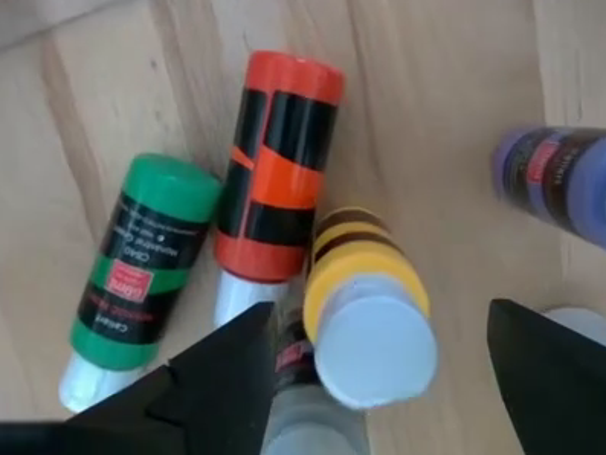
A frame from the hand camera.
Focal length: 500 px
Query: Guess how far the orange-and-black paint bottle at (277, 165) is from the lens.
Result: 15.9 centimetres
Query: Would the white cap at (361, 310) be farther from the viewpoint than the red label at (132, 277)?
Result: no
Query: Please report the distance between the lens and the spot at (287, 51).
Result: 18.2 centimetres
Query: The spot at (332, 161) is less than 9 centimetres from camera, true?
Result: no
Query: Which of these two is further from the camera: the spot at (298, 216), the spot at (417, 240)?
Result: the spot at (417, 240)
Query: Check whether the distance from the camera to the spot at (116, 385) is below 40 centimetres.
Result: yes
Query: How far into the scene is the spot at (161, 318), counting from the camera?
Result: 17.8 centimetres
